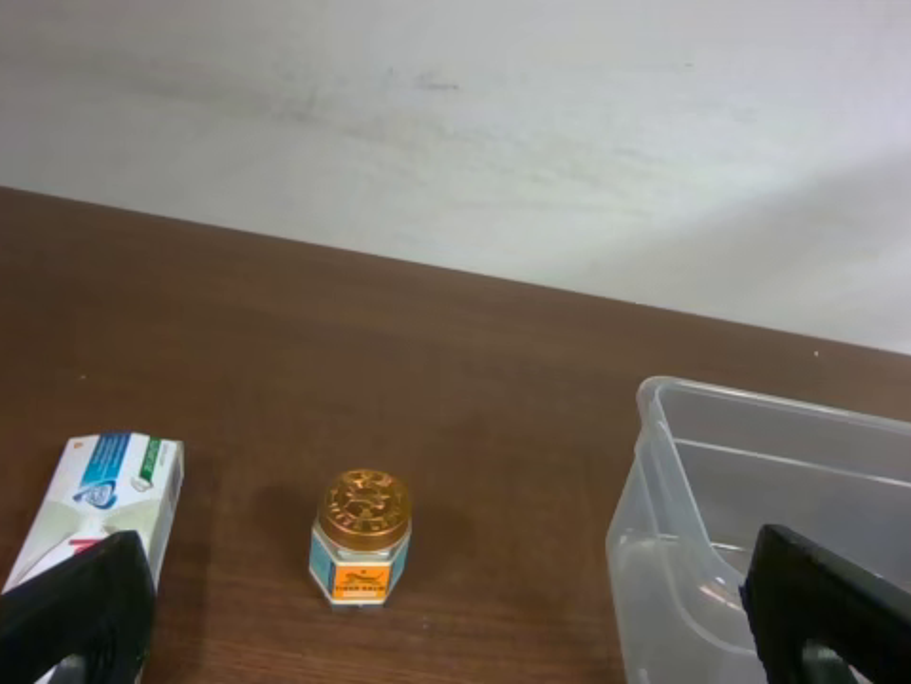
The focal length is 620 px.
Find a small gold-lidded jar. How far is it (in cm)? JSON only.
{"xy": [363, 521], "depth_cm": 25.5}
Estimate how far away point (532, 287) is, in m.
0.62
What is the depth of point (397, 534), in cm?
25.9
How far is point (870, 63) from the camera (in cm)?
52.2
